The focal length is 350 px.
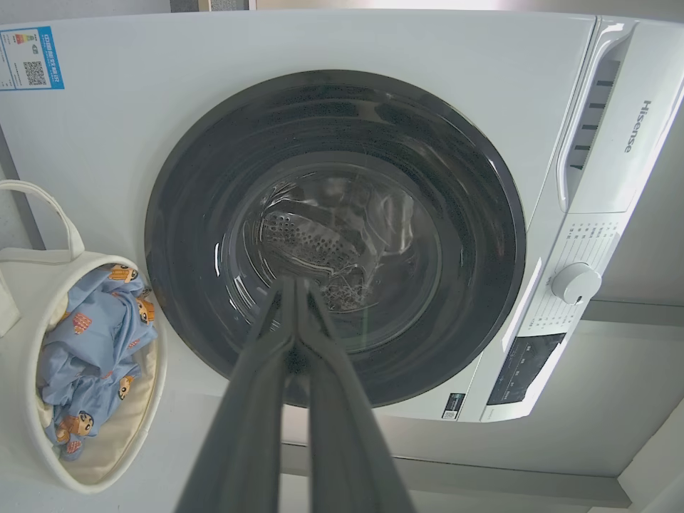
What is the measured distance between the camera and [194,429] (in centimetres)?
129.5

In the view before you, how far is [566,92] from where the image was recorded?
0.38 m

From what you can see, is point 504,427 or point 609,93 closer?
point 609,93

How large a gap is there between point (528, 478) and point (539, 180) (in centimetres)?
230.4

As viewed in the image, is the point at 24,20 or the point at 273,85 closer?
the point at 273,85

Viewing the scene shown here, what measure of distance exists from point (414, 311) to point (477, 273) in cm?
10.9

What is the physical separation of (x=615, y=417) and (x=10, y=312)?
2.39 metres

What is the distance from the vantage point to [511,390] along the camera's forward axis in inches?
24.04

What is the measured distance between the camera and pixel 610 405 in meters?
1.81

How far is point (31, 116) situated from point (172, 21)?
0.25 meters

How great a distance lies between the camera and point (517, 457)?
2.05m

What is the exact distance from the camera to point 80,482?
1.356ft

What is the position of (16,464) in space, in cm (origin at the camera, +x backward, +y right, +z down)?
(-34.0, -35.4, 23.0)

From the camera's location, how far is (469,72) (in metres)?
0.38

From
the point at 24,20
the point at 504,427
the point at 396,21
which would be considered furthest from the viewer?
the point at 504,427

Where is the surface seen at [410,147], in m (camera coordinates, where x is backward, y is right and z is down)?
(-0.408, 0.077, -0.123)

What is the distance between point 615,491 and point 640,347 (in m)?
1.03

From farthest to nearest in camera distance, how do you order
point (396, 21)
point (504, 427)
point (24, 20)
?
point (504, 427) → point (24, 20) → point (396, 21)

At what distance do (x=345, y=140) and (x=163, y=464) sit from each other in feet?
3.88

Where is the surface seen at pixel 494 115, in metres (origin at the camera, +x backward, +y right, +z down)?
(-0.393, 0.163, -0.153)

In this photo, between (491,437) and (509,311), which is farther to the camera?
(491,437)

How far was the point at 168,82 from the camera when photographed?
0.39 meters

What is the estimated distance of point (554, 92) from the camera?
382 millimetres
